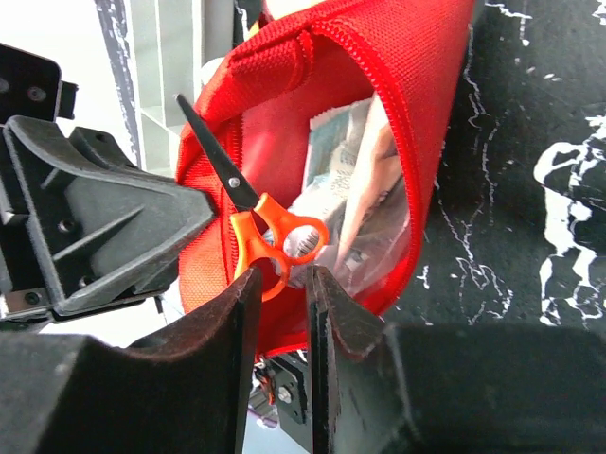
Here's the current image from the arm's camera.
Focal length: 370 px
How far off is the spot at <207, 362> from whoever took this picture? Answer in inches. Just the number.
2.4
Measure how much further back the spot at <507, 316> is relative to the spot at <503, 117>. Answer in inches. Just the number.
1.0
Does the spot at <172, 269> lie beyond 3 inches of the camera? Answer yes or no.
yes
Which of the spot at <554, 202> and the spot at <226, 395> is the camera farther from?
spot at <554, 202>
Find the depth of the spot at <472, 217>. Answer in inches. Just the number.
7.8
